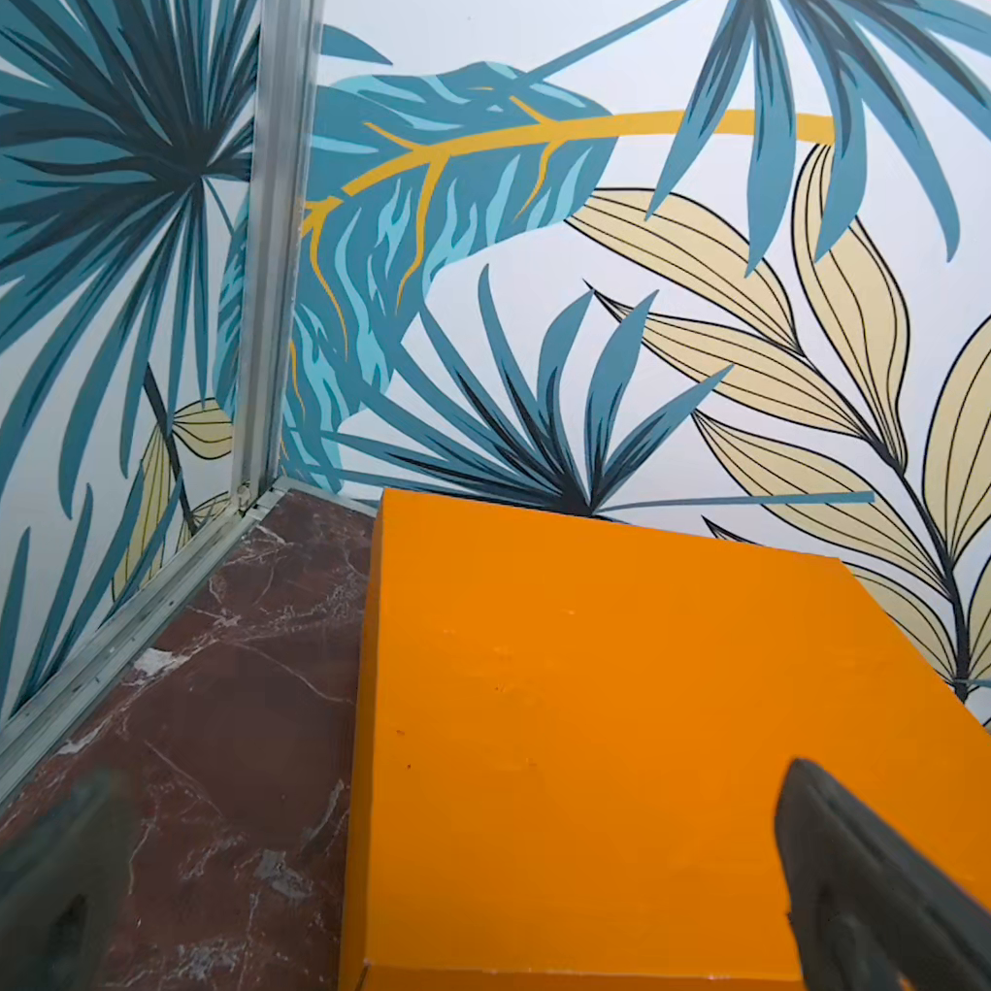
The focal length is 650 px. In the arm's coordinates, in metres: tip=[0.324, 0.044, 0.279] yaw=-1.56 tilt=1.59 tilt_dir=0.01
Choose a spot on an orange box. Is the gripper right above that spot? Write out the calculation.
Orange box: pixel (603, 677)
Spot straight below the gripper: below the image
Gap right in the image ≈ 0.116 m
Gap up in the image ≈ 0.180 m
Image right, in the arm's axes = (cos(yaw), sin(yaw)) = (cos(-1.56), sin(-1.56)) = (0.011, -1.000)
Image up, in the arm's axes = (-sin(yaw), cos(yaw)) = (1.000, 0.011)
Move = gap right × image right + gap up × image up = 0.116 × (0.011, -1.000) + 0.180 × (1.000, 0.011) = (0.181, -0.114) m
New position = tip + move = (0.324, 0.044) + (0.181, -0.114) = (0.505, -0.070) m
Distance to move = √(0.181² + (-0.114)²) = 0.214 m
Lined up (within 0.02 m)? 0.214 ≥ 0.02, so no
